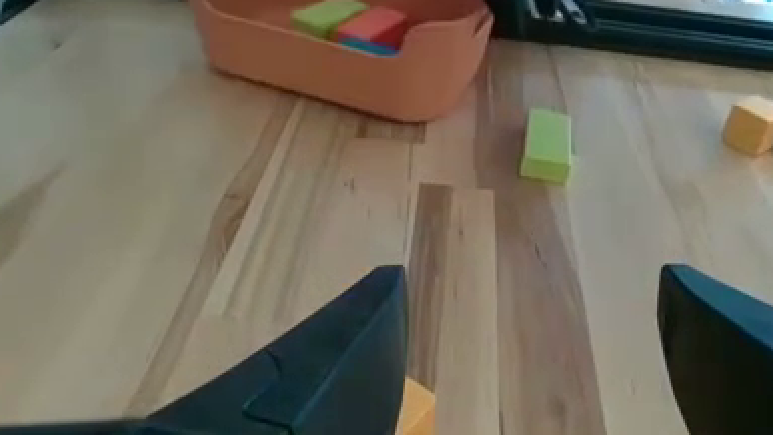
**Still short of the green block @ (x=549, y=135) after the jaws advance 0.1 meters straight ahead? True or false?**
true

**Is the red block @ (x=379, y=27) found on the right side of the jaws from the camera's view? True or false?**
false

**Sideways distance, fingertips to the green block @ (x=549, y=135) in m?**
0.032 right

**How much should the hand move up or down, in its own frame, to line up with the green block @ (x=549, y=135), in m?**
0.064 down

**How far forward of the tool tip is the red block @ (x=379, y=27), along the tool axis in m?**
0.381

